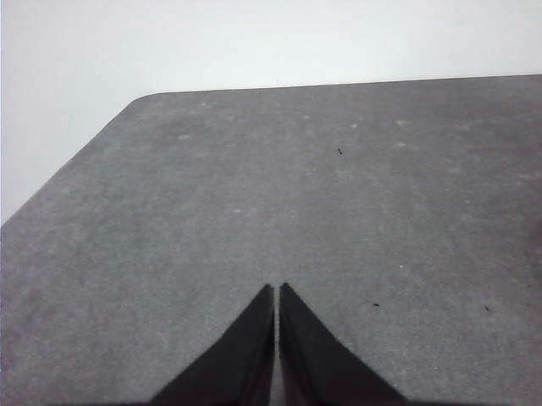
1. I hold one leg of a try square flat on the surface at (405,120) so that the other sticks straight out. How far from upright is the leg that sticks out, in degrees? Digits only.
0
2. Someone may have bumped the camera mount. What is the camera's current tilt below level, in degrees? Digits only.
33
